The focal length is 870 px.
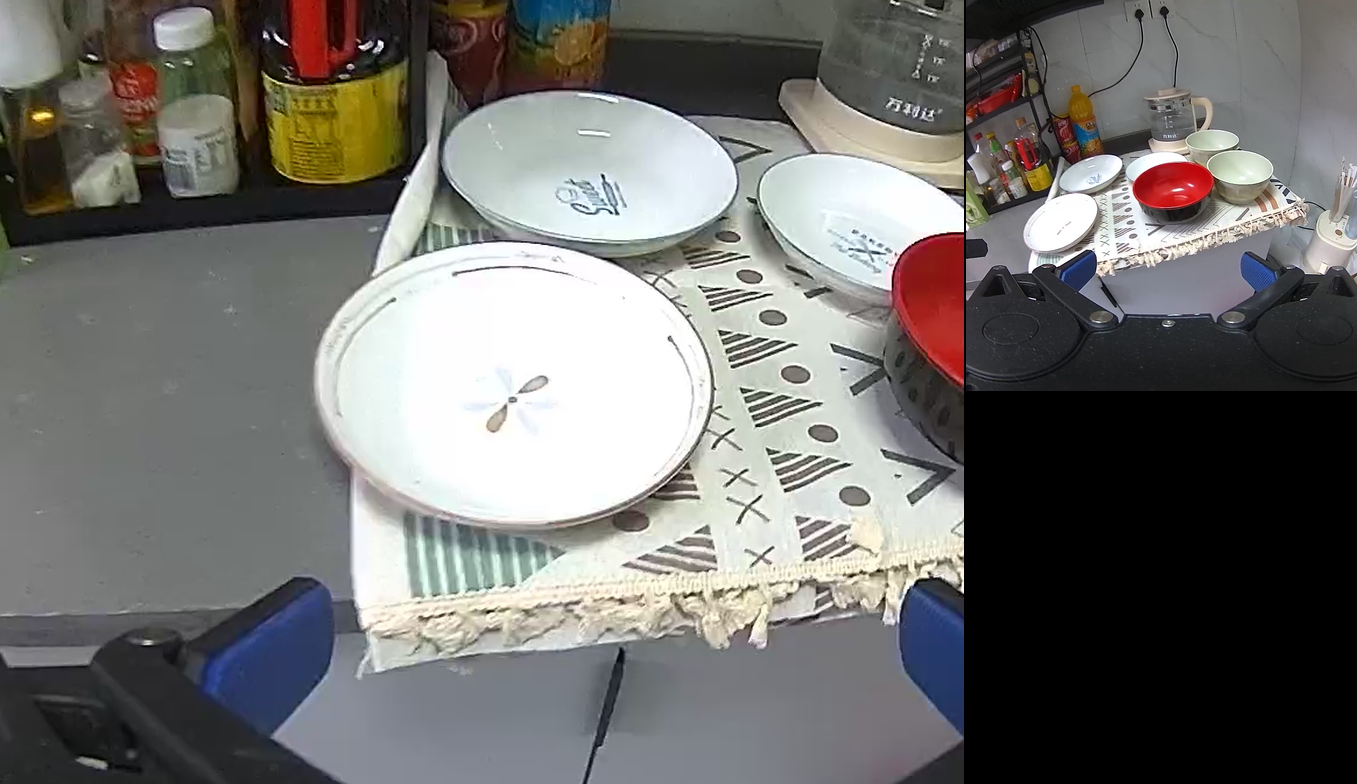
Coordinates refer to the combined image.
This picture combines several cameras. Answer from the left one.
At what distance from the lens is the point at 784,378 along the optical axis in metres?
0.465

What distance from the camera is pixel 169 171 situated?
0.549 metres

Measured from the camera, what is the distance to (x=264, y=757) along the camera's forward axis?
0.074 m

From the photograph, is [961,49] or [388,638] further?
[961,49]

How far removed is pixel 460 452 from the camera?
0.418 meters

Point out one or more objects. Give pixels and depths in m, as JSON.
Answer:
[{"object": "grey counter", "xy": [83, 417], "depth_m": 0.442}]

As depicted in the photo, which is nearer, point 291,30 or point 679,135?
point 291,30

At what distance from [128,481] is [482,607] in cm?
19.2

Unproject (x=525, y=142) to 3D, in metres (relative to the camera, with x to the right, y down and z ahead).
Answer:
(0.029, -0.177, 0.602)

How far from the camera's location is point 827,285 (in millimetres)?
508

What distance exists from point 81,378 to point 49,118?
190 mm

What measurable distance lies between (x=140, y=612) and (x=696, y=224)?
395 mm

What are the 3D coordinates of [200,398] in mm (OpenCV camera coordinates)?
(-154, 4, 454)

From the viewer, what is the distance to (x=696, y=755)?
0.606 m

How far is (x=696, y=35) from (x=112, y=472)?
597 mm

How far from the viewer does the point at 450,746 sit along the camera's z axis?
53.5cm

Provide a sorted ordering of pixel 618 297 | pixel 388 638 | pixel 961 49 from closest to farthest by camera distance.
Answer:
pixel 388 638 → pixel 618 297 → pixel 961 49

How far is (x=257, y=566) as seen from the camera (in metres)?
0.383
